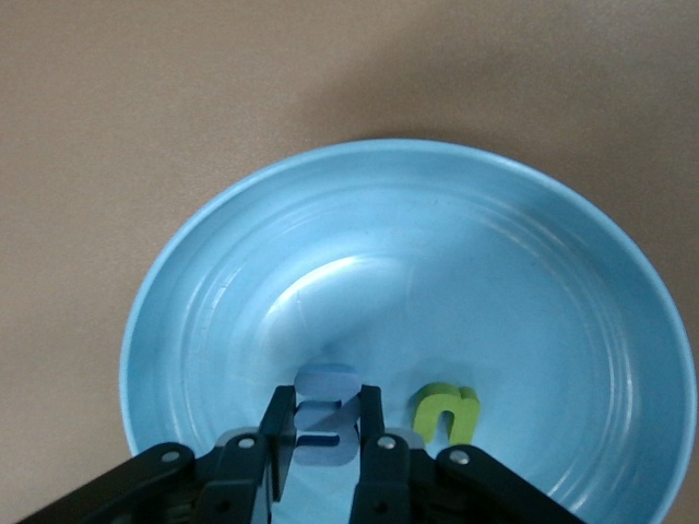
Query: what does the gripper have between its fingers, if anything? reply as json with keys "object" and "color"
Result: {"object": "letter s", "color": "blue"}
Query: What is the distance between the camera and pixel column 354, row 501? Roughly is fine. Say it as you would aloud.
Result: Nine centimetres
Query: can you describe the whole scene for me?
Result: a shiny light blue round dish sits on a plain tan surface. a black gripper reaches in from the bottom with its fingers around a blue letter s, and a green letter n is nearby in the dish.
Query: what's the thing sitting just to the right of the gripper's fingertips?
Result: a green letter n
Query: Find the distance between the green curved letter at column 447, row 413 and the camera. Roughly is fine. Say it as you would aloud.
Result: Seventeen centimetres
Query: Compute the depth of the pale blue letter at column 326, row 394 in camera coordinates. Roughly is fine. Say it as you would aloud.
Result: Sixteen centimetres
